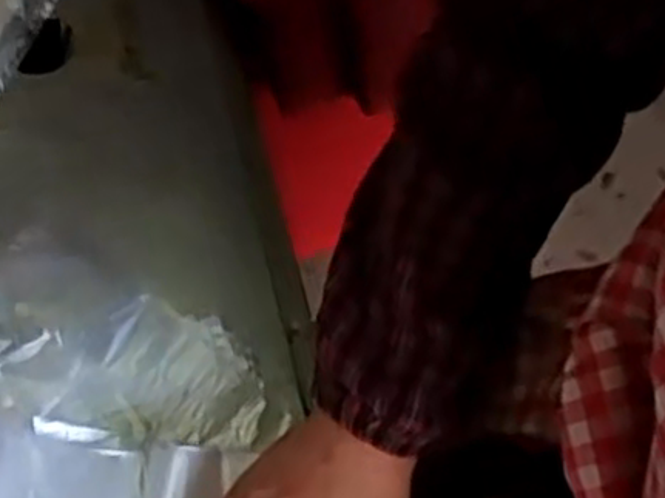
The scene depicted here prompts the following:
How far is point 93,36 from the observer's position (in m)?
0.666

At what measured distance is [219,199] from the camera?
0.650 metres

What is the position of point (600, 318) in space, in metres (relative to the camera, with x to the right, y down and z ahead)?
(0.096, 0.026, 0.396)

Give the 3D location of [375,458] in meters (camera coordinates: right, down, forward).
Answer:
(0.019, 0.099, 0.487)

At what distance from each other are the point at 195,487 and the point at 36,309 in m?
0.137

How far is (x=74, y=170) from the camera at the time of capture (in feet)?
2.055

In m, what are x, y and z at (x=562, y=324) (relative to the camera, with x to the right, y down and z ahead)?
(0.108, 0.037, 0.516)

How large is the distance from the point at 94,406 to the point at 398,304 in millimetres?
199

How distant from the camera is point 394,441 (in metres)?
0.477

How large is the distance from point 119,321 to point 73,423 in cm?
6.5

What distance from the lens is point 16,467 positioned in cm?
52.0

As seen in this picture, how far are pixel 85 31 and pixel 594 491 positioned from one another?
452 millimetres

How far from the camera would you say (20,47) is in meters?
0.634

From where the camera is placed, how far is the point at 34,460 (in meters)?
0.529

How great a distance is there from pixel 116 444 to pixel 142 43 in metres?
0.278

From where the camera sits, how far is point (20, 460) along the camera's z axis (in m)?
0.523

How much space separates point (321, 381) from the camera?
486 mm
